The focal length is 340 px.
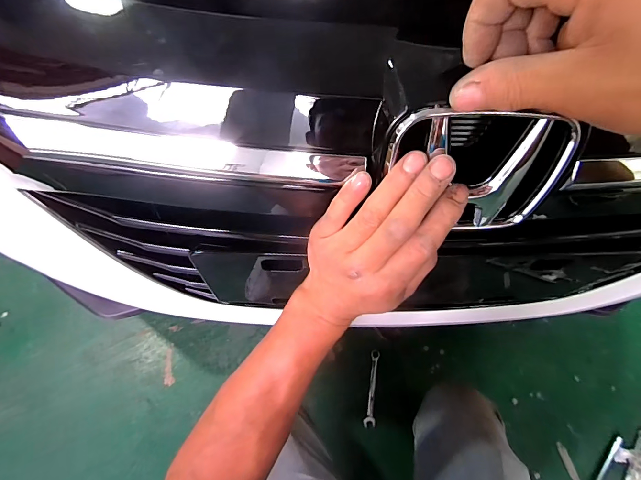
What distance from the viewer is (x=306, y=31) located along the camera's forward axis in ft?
0.70

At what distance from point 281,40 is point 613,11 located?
16.4 centimetres

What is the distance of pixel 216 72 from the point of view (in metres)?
0.21

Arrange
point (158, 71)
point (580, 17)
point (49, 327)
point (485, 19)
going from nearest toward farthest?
point (580, 17), point (485, 19), point (158, 71), point (49, 327)

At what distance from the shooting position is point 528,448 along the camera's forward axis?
0.81 metres

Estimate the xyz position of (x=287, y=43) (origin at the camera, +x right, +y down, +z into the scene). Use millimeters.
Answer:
(-20, -123, 215)

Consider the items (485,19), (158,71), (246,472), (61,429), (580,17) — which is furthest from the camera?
(61,429)

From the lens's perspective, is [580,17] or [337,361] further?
[337,361]

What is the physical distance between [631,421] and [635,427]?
0.01m

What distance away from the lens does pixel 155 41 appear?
0.696 ft

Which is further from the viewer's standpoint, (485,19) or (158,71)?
(158,71)

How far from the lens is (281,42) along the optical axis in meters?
0.21

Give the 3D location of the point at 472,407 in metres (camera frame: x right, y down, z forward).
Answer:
(0.283, 0.311, 0.640)

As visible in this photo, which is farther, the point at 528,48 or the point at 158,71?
the point at 158,71

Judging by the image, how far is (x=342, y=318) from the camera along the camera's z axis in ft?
0.96

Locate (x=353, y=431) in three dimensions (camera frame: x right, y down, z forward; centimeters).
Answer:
(7.7, 44.6, 80.0)

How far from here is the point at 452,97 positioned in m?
0.19

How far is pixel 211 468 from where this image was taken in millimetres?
292

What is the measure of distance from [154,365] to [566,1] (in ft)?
3.26

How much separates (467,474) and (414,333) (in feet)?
1.29

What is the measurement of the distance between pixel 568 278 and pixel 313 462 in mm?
899

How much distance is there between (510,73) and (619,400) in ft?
3.43

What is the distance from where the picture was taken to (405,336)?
91.1 cm
